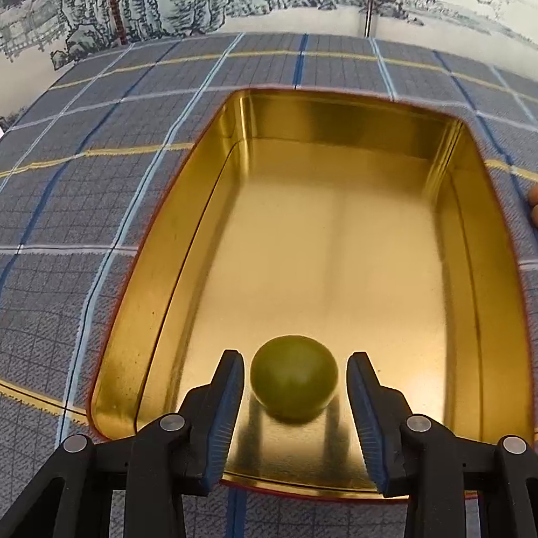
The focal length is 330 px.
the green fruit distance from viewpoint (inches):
4.9
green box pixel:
green box not visible
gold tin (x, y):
[481, 254]
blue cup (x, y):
blue cup not visible
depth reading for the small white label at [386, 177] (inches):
not in view
